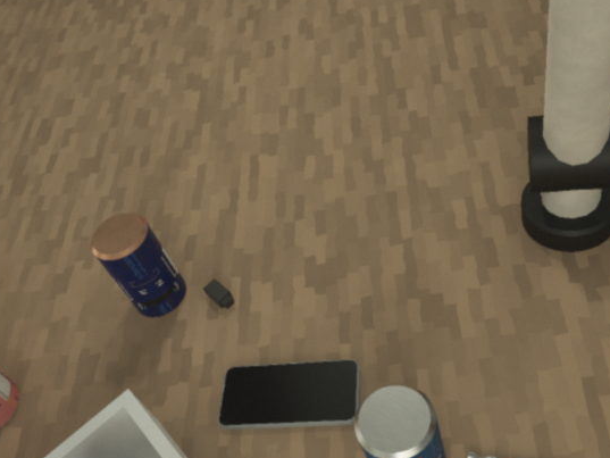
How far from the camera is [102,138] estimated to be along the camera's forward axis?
110.1 centimetres

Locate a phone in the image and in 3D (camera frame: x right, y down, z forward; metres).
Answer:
(290,394), at (-0.015, 0.170, 0.728)

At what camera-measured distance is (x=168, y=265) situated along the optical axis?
2.681 feet

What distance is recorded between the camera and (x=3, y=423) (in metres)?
0.796

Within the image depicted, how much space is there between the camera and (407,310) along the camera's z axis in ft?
2.519

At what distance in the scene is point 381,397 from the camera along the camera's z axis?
576 millimetres

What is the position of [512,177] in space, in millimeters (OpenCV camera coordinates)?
(247, -61, 850)

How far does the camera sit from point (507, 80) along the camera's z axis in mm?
961

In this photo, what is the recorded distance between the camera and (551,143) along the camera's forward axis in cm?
67.6

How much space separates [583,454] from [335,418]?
23.0 cm

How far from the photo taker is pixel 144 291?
804 mm

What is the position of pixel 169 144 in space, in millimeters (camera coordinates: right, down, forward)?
(-196, -122, 1051)

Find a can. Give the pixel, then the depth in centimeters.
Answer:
[139,264], 77.4 centimeters

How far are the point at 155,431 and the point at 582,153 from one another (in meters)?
0.475
